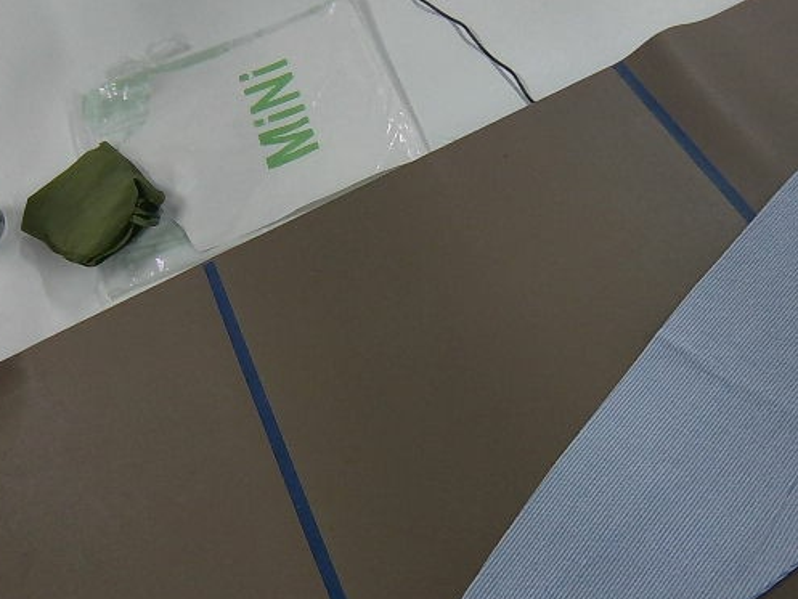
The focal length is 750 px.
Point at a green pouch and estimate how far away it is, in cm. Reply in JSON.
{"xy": [89, 211], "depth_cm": 75.0}
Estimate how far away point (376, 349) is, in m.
0.575
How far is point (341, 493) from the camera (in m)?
0.527
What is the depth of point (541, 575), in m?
0.485
